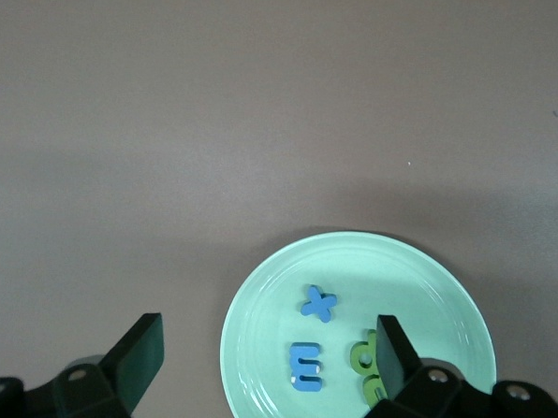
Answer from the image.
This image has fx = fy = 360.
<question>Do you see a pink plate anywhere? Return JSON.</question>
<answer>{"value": false}</answer>
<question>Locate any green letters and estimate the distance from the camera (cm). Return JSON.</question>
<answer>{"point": [366, 354], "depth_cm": 28.6}</answer>
